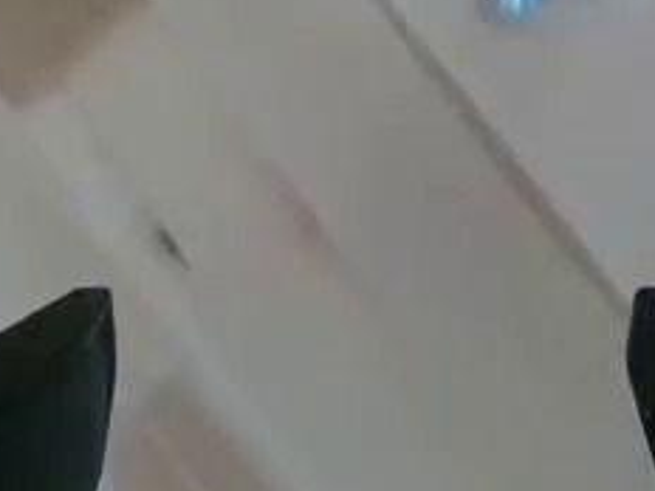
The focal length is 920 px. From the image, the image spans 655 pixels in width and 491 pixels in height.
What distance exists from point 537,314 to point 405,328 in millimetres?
29

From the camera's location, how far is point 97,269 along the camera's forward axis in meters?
0.23

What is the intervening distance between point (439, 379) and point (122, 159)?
0.09 meters

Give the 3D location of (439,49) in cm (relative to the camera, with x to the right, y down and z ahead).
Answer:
(2.4, -4.3, 19.6)

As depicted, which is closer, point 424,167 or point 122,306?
point 424,167

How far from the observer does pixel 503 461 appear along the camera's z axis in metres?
0.21

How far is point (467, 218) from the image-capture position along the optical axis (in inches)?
7.94

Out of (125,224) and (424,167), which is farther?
(125,224)

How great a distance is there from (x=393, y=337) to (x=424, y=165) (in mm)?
40

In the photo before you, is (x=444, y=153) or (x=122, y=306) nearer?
(x=444, y=153)

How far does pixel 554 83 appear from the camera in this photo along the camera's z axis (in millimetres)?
192

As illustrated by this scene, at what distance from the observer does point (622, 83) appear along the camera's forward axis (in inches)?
7.42

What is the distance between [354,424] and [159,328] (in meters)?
0.05

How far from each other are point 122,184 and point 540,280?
0.10 metres

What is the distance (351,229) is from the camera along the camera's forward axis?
20.9cm

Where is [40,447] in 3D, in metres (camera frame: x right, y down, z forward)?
(-0.026, 0.018, 0.082)

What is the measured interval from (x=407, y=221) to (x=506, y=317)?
0.098ft

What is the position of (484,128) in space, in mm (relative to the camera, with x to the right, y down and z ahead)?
(33, -25, 197)

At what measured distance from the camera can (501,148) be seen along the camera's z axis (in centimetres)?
19.7

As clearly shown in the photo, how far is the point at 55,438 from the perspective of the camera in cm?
8.6

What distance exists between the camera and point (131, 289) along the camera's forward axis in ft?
0.74
